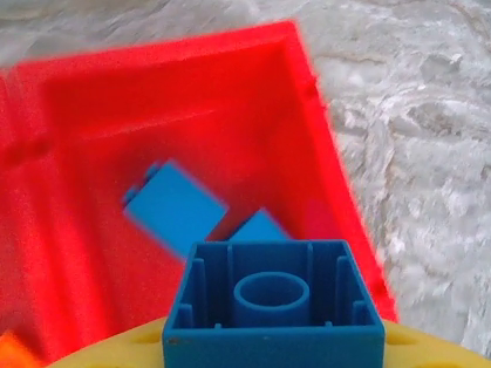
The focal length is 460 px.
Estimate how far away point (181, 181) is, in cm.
22.3
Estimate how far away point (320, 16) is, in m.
0.300
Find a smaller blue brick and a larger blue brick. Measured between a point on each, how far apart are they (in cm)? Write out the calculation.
Smaller blue brick: at (176, 209), depth ≈ 21.9 cm
Larger blue brick: at (274, 336), depth ≈ 6.2 cm
Gap in the image plane ≈ 4.3 cm
Depth gap = 21.9 − 6.2 = 15.7 cm
Distance = √(gap in the image plane² + depth gap²) = √(4.3² + 15.7²) = 16.3 cm
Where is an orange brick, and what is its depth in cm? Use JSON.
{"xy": [8, 361], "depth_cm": 20.6}
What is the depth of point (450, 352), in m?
0.071
